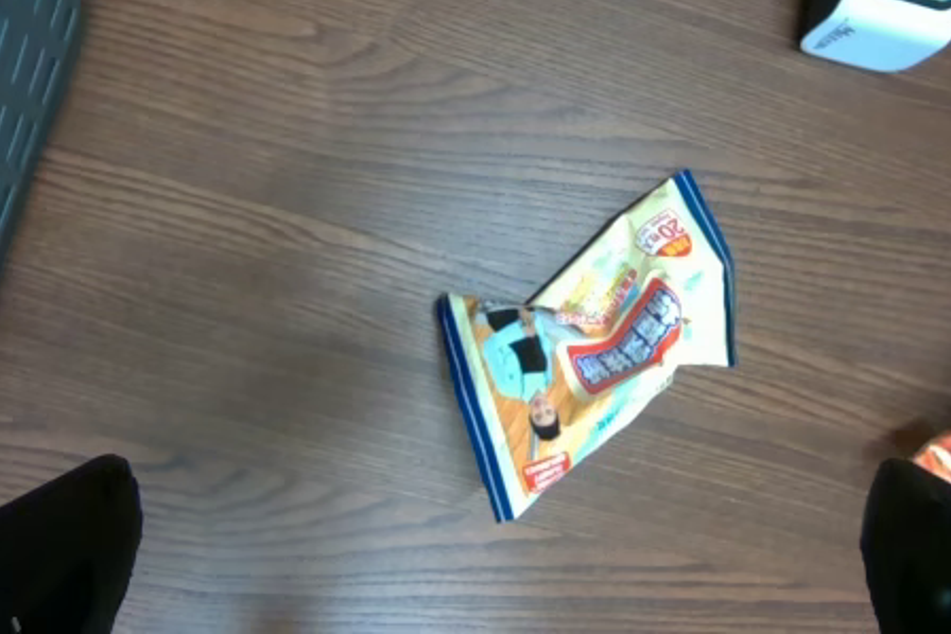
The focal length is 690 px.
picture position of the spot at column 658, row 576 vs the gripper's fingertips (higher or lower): Lower
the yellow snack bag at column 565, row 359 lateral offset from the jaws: Right: 4 cm
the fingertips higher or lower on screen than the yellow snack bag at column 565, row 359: Lower
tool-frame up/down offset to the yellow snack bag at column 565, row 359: Down: 17 cm
